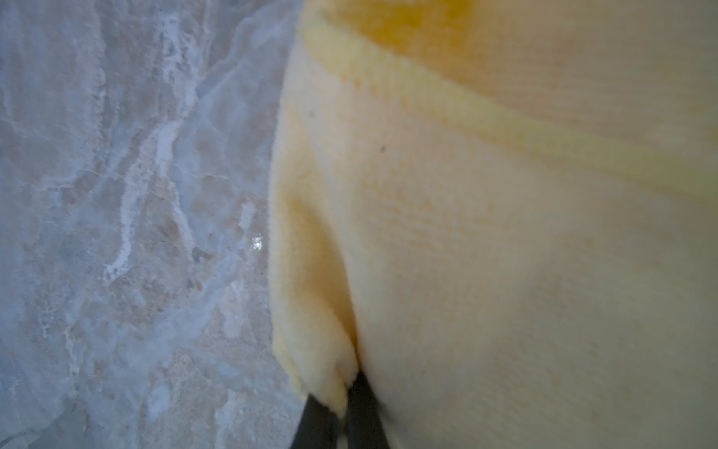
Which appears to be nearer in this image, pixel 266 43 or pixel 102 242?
pixel 266 43

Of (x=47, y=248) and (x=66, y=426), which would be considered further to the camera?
(x=66, y=426)

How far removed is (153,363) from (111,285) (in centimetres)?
4.4

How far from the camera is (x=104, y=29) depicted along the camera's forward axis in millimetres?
90

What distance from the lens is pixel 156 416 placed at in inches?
6.01

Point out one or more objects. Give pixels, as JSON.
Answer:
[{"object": "yellow cloth", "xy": [494, 249]}]

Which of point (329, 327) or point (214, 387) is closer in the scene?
point (329, 327)

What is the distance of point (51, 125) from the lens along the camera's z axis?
110mm

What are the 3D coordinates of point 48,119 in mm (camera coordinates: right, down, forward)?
(-136, -43, 109)

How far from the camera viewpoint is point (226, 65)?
0.272 feet

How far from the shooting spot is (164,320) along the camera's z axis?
0.126m

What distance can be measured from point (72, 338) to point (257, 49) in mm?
198

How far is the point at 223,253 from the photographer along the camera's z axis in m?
0.105

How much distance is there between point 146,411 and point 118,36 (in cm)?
18.3

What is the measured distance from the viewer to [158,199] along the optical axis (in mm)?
105

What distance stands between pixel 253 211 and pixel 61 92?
0.097m

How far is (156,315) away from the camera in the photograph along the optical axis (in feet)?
0.415

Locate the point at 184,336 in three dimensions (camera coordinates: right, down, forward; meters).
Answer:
(-0.085, 0.051, 0.126)
